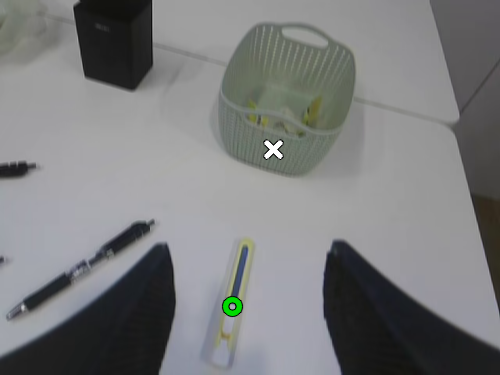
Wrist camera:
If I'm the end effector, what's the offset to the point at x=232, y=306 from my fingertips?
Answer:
left 10 mm, down 182 mm, forward 169 mm
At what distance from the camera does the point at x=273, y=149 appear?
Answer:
442 mm
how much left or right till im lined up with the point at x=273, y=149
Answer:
right 36 mm
